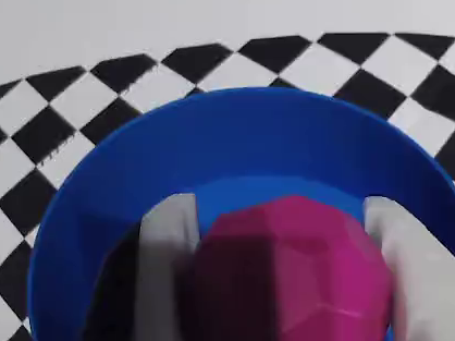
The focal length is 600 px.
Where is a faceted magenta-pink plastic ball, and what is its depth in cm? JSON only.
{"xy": [290, 285], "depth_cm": 8.0}
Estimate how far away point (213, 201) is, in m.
0.17
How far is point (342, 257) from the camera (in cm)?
8.4
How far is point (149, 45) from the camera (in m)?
0.22
